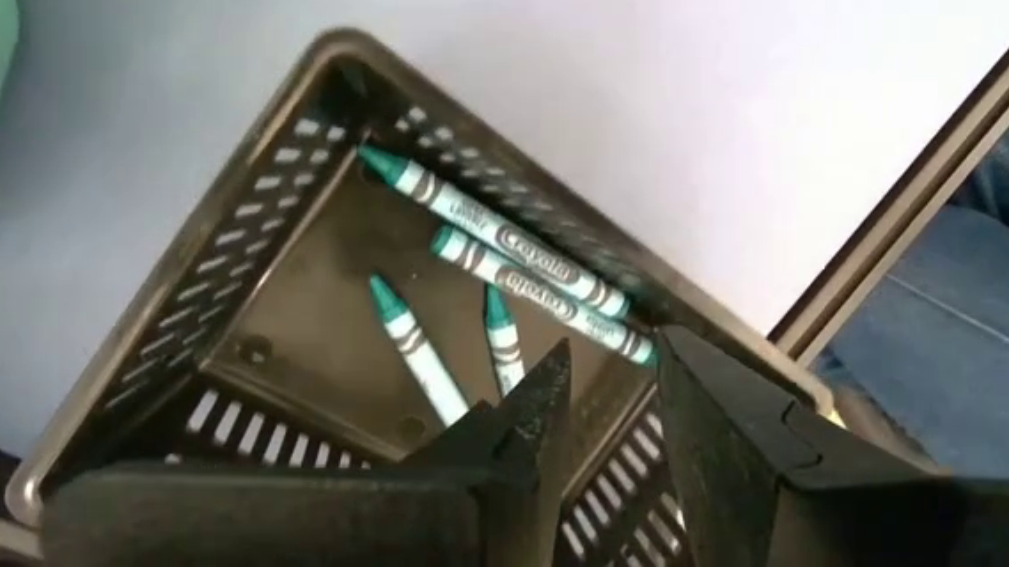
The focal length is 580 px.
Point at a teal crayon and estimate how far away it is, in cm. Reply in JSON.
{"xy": [408, 178], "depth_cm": 15.3}
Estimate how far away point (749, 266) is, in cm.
20.4
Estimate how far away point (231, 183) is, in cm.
10.2
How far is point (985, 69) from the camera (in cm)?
21.0
